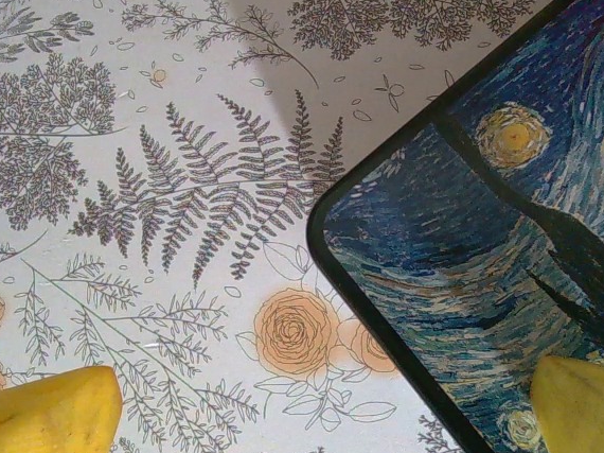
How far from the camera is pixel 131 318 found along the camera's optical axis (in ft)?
0.698

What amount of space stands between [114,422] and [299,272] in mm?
112

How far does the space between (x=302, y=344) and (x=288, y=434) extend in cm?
4.0

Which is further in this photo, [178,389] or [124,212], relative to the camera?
[124,212]

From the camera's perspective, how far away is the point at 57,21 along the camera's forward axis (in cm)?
26.1

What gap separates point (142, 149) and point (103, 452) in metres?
0.172

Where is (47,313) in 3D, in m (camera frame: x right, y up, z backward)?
(-0.137, -0.047, -0.225)

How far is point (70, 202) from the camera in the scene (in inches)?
9.23

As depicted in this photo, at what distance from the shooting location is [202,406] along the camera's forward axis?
0.643ft

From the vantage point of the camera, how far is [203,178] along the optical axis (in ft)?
0.714

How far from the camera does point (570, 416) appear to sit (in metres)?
0.077

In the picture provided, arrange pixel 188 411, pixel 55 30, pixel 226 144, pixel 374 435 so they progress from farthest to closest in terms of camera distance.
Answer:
pixel 55 30 > pixel 226 144 > pixel 188 411 > pixel 374 435

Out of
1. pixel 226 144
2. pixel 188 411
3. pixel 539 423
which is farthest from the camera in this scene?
pixel 226 144

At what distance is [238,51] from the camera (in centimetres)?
22.7

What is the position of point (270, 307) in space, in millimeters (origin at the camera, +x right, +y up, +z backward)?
(-15, -38, -197)

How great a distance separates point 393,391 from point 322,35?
0.179 m

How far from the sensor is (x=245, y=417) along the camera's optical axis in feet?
0.625

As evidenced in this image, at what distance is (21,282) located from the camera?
232 millimetres

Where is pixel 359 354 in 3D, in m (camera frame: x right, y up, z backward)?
(0.026, -0.058, -0.184)

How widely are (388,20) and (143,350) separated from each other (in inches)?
8.19

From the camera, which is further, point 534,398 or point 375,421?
point 375,421

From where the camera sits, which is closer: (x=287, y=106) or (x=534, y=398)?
(x=534, y=398)

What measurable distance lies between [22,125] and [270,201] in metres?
0.166
